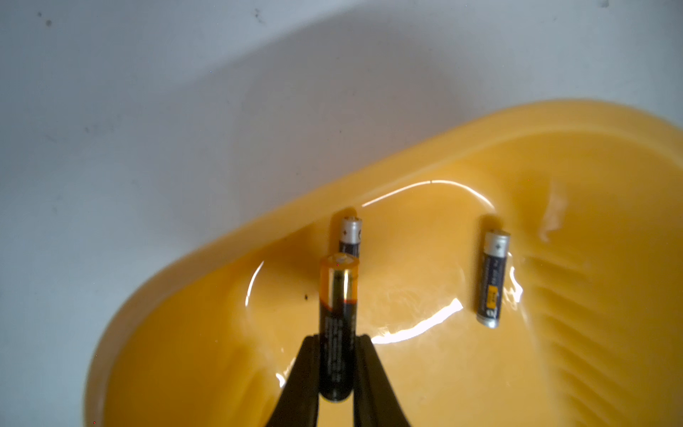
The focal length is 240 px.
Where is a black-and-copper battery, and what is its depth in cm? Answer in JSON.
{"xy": [340, 264], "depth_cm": 8.0}
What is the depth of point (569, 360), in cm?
11.6
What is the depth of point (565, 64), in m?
0.103
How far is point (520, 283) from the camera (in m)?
0.118
